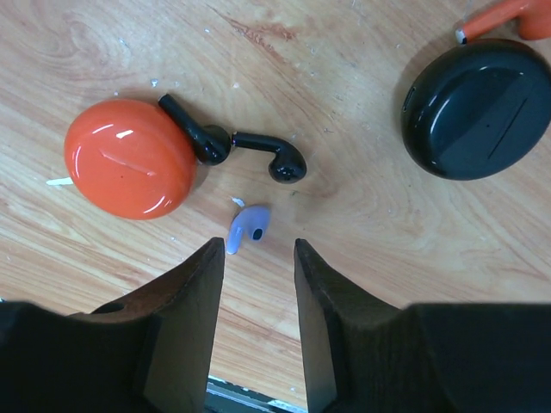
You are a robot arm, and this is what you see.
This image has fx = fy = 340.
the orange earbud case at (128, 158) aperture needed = 47 millimetres
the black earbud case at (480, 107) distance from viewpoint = 110 millimetres
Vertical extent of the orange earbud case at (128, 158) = 21 millimetres
